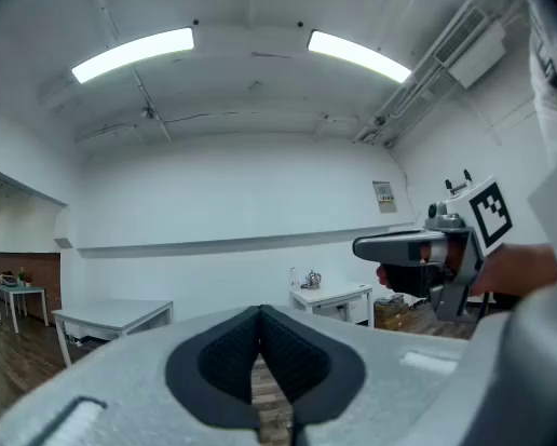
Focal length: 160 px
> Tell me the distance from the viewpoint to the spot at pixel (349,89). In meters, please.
The camera is 1.889 meters from the spot at pixel (349,89).
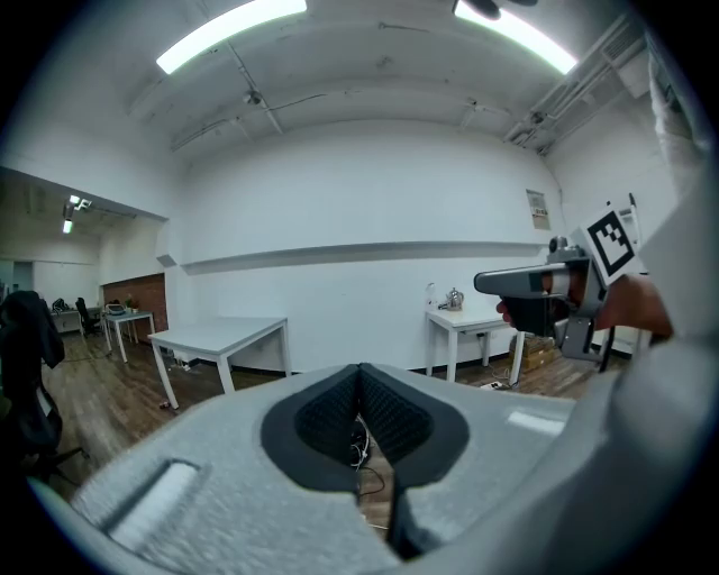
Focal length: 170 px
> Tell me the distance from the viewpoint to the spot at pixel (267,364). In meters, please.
The camera is 1.862 meters from the spot at pixel (267,364).
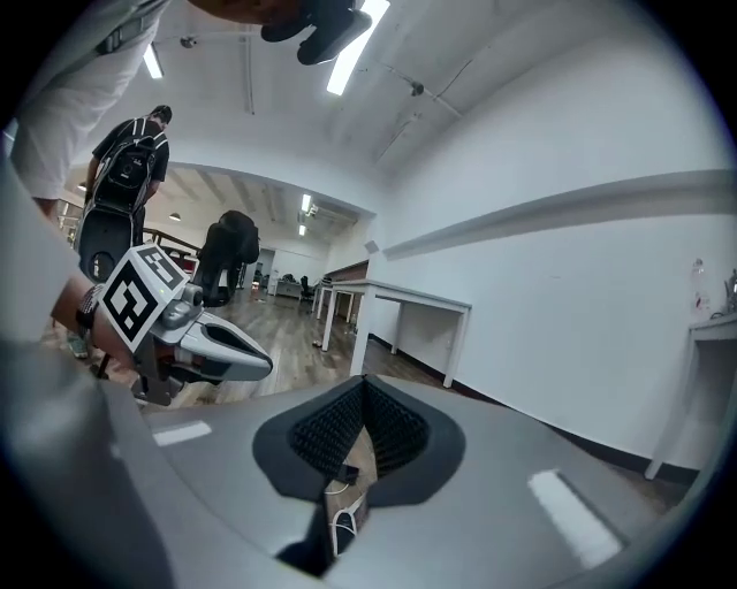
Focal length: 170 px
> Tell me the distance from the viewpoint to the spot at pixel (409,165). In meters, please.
The camera is 2.502 meters from the spot at pixel (409,165).
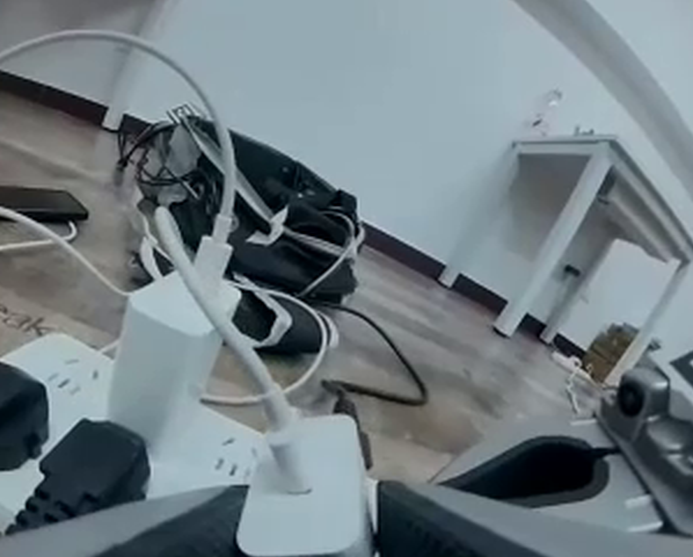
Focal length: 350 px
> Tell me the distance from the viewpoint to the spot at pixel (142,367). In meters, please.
The camera is 0.105 meters from the spot at pixel (142,367).
